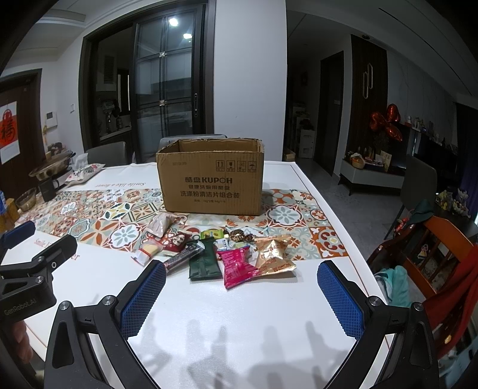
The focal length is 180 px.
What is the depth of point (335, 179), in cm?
256.5
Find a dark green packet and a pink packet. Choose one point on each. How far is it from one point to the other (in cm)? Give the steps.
Dark green packet: pixel (203, 266), depth ≈ 28.0 cm
Pink packet: pixel (238, 272), depth ≈ 25.8 cm
Gap across the image ≈ 5.6 cm
Depth gap = 28.0 − 25.8 = 2.2 cm
Total distance = √(gap across the image² + depth gap²) = √(5.6² + 2.2²) = 6.0 cm
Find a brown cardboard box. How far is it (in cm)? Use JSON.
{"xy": [205, 176], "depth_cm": 37.2}
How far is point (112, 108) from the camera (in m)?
2.300
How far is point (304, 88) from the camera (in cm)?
330.9
